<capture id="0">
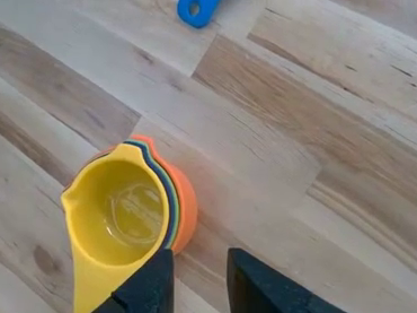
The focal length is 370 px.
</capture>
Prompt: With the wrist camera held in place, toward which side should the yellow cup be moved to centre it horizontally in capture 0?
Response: right

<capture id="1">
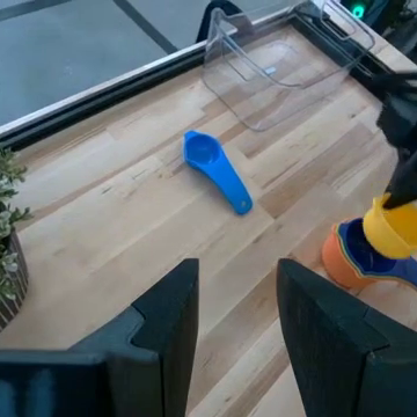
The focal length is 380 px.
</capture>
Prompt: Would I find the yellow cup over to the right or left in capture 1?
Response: right

